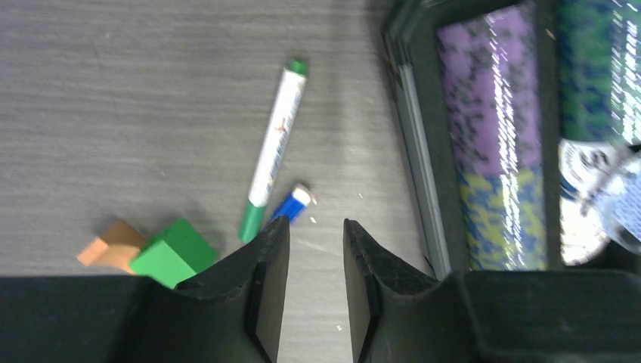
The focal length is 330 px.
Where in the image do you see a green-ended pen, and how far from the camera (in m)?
(274, 147), 0.204 m

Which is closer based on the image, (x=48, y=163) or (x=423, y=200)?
(x=423, y=200)

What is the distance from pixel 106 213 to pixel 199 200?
6.8 cm

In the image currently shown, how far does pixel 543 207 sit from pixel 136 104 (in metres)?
0.236

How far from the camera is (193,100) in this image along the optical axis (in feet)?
0.655

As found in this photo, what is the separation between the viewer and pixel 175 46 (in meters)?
0.188

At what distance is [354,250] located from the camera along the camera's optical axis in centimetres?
9.8

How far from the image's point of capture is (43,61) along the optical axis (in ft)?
0.623

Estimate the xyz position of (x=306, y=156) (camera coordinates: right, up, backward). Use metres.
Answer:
(-0.009, 0.018, -0.214)

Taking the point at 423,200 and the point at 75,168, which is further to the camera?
the point at 75,168

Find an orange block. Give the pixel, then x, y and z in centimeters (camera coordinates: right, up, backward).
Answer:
(109,244), at (-13.5, -3.9, -20.8)

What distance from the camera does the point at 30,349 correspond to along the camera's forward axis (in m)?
0.030

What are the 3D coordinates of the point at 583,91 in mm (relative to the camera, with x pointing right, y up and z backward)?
(115, 40, -141)

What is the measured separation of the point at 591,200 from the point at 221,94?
0.215 m

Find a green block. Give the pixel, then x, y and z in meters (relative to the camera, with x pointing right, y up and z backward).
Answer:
(174,252), at (-0.090, -0.043, -0.202)

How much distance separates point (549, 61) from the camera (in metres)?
0.140

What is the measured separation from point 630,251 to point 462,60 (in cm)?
16.0

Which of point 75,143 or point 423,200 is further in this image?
point 75,143

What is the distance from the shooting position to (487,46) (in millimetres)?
131

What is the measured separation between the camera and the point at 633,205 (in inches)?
6.45

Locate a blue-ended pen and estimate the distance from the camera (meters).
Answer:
(292,204), 0.216 meters
